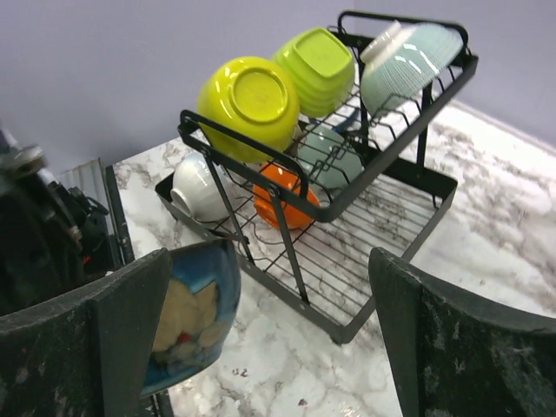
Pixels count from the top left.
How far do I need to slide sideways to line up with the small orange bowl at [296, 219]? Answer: Probably 0.030 m to the right.
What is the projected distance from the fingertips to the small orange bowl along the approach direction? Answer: 0.230 m forward.
